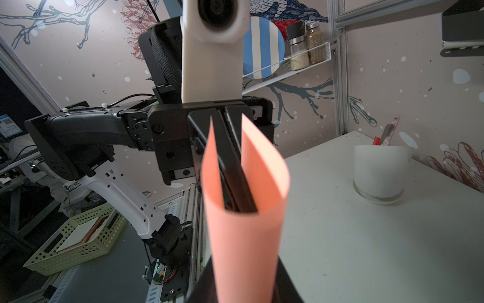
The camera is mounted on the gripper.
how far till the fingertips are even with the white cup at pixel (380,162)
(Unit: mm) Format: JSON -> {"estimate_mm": 279}
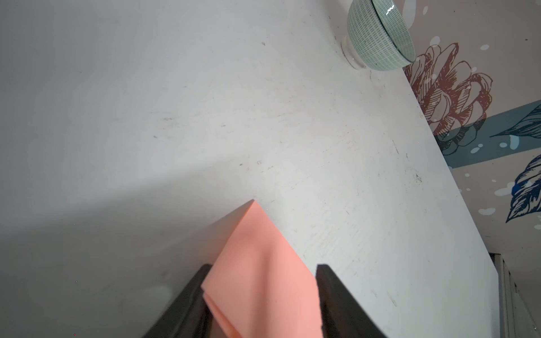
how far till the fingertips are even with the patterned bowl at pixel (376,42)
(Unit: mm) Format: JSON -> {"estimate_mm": 199}
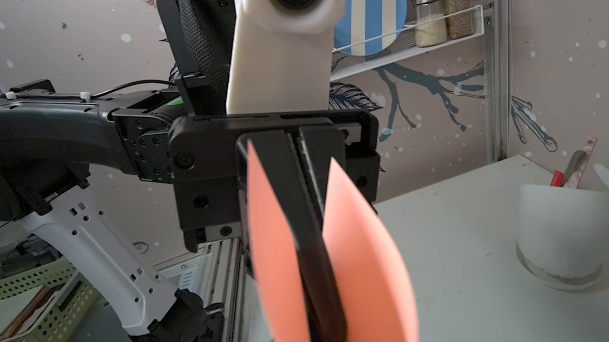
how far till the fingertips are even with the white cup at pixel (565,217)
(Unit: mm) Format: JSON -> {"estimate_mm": 271}
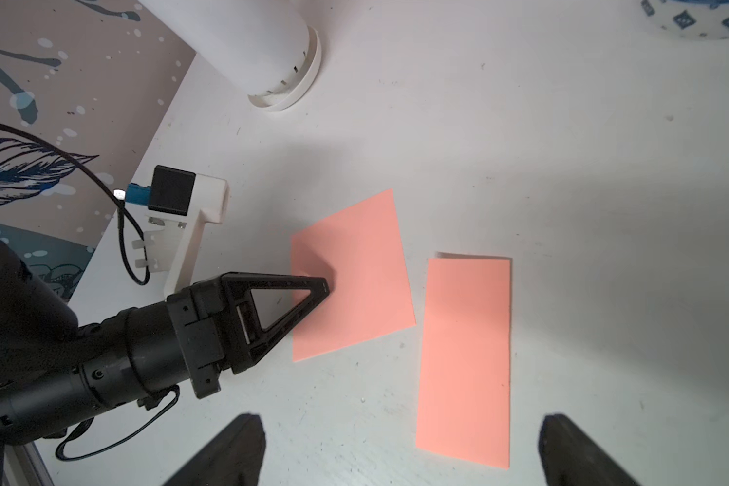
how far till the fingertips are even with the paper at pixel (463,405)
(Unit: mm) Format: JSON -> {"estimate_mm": 85}
